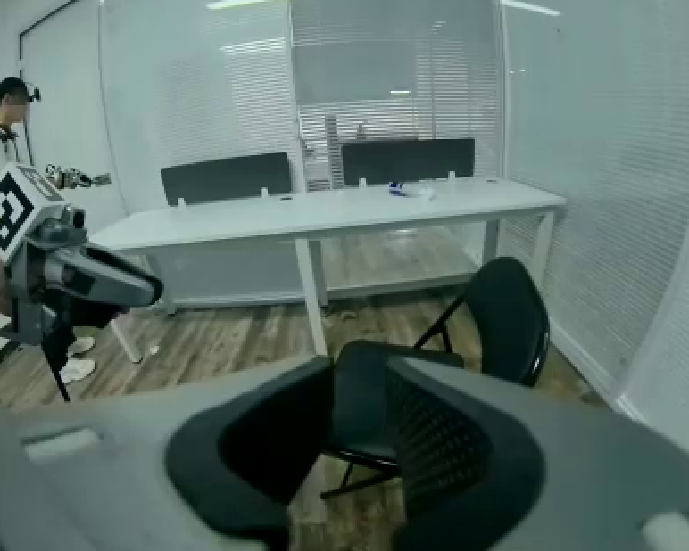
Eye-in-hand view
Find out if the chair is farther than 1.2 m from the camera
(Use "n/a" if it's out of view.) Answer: No
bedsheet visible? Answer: No
